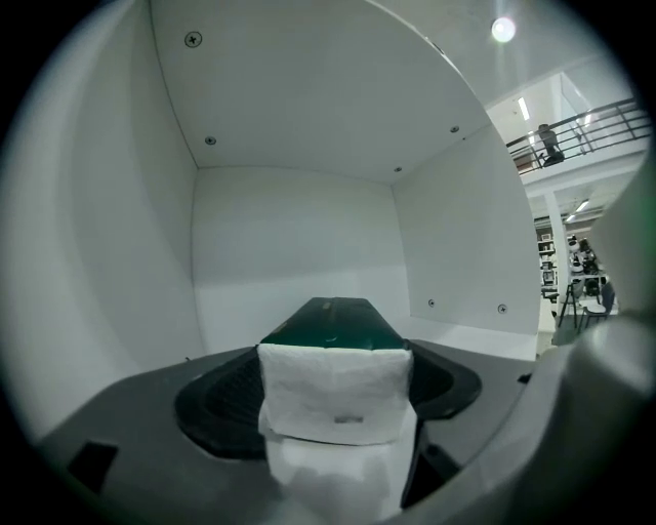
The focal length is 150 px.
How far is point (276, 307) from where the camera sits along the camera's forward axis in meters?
0.204

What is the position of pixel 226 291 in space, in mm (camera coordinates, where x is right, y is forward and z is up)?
(-136, 180, -37)

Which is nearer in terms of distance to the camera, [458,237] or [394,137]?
[394,137]

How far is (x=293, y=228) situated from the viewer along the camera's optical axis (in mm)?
224

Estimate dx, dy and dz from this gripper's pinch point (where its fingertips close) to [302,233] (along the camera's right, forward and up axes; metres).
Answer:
(-0.048, 0.119, 0.099)

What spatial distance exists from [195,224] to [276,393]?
0.728ft

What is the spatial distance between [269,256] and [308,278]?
2.52 inches

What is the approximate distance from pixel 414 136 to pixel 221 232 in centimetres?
30.5

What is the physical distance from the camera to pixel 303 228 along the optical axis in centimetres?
23.0

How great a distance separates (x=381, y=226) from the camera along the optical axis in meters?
0.294

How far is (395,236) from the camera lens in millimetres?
306

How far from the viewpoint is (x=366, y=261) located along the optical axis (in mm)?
270

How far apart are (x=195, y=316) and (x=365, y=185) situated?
1.179 feet

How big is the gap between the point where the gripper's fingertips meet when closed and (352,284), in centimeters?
14.9

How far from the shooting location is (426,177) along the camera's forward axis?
0.783 ft

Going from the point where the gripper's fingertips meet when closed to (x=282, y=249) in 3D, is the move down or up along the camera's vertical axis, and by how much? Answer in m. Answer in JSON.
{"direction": "up", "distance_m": 0.073}

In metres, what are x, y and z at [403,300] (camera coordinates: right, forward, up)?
(0.153, 0.299, -0.078)

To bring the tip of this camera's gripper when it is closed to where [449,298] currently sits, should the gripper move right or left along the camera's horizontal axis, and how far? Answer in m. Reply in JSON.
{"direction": "right", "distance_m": 0.202}

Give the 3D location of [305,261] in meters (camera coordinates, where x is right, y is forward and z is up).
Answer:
(-0.035, 0.227, 0.003)

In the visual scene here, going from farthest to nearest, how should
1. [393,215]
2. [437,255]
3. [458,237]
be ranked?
1. [393,215]
2. [437,255]
3. [458,237]

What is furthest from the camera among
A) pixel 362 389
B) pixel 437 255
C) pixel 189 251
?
pixel 437 255

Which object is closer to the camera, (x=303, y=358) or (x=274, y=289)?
(x=303, y=358)

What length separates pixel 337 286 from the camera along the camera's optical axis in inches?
9.60

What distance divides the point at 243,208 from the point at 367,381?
0.236 m

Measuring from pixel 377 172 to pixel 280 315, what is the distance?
303 millimetres

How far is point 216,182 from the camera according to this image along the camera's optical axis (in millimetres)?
182

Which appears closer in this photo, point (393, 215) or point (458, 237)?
point (458, 237)
